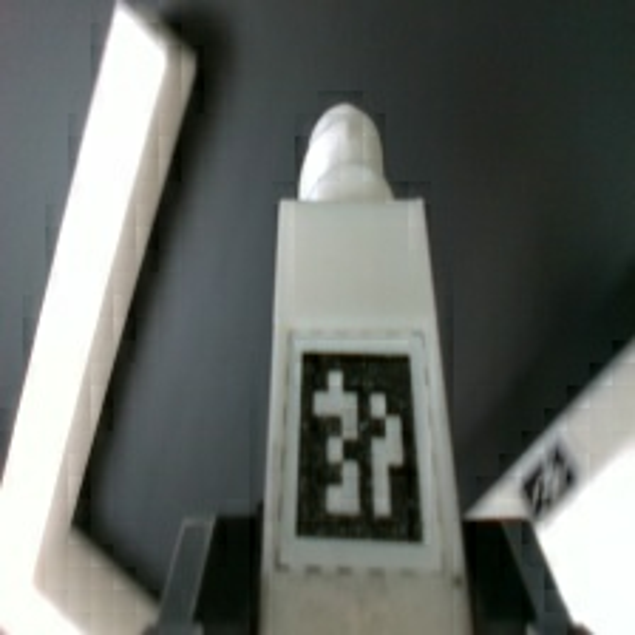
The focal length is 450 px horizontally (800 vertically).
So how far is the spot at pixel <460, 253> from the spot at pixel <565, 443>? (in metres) 0.064 m
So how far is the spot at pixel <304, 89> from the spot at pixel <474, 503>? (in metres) 0.128 m
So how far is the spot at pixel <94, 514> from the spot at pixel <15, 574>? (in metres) 0.035 m
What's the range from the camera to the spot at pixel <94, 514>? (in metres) 0.224 m
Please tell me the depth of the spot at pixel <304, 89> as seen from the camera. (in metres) 0.183 m
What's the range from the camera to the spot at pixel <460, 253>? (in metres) 0.188 m
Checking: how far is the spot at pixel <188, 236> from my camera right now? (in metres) 0.196 m
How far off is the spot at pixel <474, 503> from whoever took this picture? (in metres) 0.204 m
